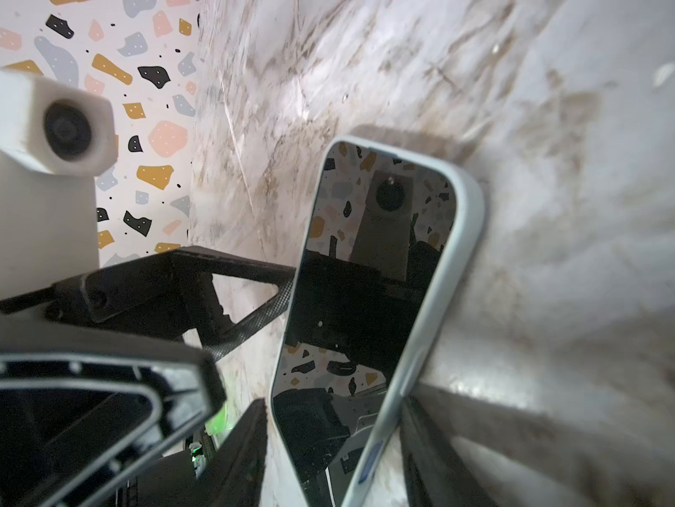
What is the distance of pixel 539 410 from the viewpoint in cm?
6.7

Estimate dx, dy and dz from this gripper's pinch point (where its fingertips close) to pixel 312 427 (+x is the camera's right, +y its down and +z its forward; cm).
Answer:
(-1.0, 1.7, 2.3)

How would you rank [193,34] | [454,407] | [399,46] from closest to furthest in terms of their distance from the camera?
1. [454,407]
2. [399,46]
3. [193,34]

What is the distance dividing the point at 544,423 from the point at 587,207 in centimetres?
4.6

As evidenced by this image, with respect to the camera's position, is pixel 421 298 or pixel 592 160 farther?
pixel 421 298

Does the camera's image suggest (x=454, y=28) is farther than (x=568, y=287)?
Yes

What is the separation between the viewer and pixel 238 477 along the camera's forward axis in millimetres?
67

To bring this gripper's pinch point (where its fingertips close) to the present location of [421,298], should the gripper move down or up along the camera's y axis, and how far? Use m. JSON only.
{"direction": "up", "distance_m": 0.037}

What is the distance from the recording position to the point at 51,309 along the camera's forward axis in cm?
11.2

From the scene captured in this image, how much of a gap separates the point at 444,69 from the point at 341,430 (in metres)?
0.123

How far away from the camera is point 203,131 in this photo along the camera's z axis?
38.5 centimetres

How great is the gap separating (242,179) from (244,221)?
0.035 m

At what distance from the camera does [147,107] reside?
46.9 centimetres

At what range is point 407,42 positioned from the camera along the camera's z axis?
0.102 metres

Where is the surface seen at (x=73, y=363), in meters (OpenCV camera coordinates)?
(-0.062, 0.024, 0.066)

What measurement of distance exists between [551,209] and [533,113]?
0.073 feet

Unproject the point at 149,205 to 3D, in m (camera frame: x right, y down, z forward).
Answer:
(-0.332, -0.078, 0.495)

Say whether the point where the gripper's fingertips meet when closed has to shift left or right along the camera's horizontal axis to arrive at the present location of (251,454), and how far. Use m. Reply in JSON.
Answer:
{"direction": "left", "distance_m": 0.023}

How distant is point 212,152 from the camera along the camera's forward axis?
0.343 meters

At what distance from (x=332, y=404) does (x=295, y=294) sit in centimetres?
4.5

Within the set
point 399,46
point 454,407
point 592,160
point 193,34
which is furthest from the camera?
point 193,34

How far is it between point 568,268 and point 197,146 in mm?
464

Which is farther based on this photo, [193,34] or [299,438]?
[193,34]

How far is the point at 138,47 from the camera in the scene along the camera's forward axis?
0.449 m

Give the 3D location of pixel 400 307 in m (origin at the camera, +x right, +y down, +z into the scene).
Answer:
(0.020, 0.016, 0.092)

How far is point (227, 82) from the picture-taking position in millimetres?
298

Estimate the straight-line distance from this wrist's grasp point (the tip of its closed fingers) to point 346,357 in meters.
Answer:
0.019
